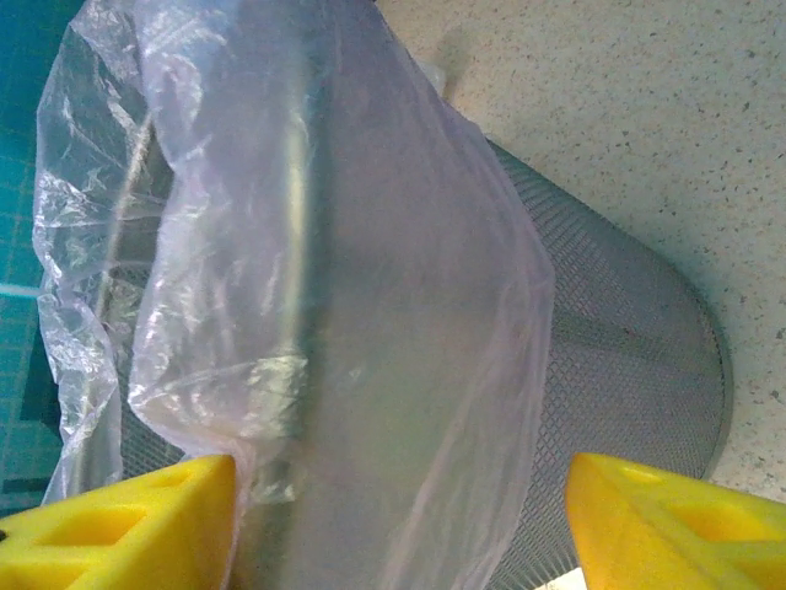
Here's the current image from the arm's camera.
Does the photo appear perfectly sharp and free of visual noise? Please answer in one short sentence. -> No, the image looks somewhat grainy and soft.
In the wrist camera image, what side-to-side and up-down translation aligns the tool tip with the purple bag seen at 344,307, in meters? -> 0.010 to the left / 0.034 up
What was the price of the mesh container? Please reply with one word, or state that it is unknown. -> Unknown
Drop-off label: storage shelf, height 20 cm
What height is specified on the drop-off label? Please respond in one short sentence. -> The specified height is 20 cm.
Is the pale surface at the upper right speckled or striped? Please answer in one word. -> Speckled
